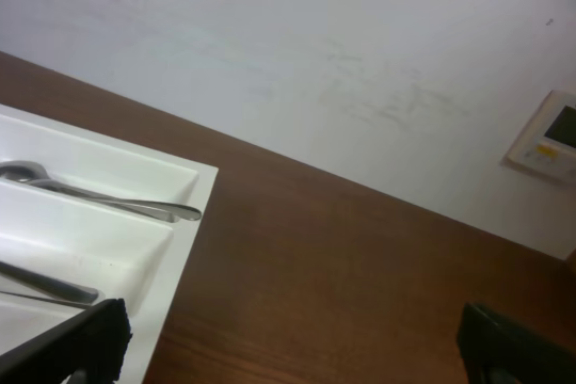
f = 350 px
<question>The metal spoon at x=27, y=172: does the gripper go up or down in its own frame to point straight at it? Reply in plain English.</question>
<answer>To aim directly at the metal spoon at x=27, y=172, the end effector must shift, in its own frame, down.</answer>
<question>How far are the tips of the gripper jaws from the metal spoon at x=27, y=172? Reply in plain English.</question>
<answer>Right now, the metal spoon at x=27, y=172 is 14.1 inches from the gripper tips.</answer>
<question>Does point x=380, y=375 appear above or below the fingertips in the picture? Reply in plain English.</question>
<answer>Point x=380, y=375 appears below the fingertips in the picture.</answer>
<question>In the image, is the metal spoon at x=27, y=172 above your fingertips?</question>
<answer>Yes.</answer>
